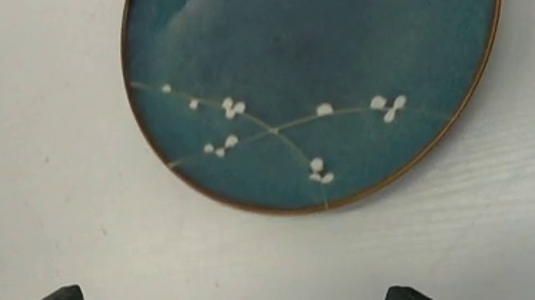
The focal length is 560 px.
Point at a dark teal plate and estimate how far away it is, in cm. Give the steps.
Location: (311, 25)
Edge pixels: (122, 40), (492, 40)
Size in pixels = 492 - 122 = 370 px
True size: about 21.1 cm
Depth = focal length * true size / size in pixels = 560 * 21.1 / 370 = 31.9 cm
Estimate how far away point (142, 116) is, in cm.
34.3
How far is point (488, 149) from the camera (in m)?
0.288
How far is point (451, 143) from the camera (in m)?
0.295
